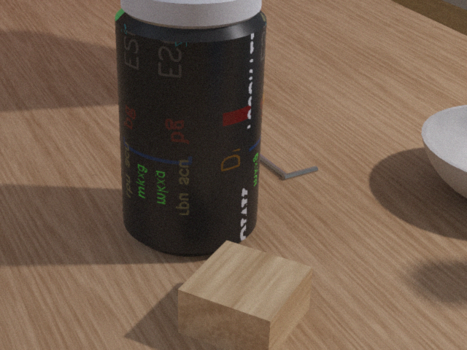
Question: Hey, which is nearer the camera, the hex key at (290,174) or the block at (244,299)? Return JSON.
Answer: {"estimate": "block"}

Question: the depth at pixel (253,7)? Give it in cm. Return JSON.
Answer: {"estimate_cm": 41.1}

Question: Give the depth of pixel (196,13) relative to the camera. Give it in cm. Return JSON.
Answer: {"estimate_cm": 39.4}

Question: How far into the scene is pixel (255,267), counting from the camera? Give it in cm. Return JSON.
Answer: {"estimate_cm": 41.0}

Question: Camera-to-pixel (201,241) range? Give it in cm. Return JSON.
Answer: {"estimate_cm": 45.2}

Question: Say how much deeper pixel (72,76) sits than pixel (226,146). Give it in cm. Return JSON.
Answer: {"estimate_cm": 26.2}

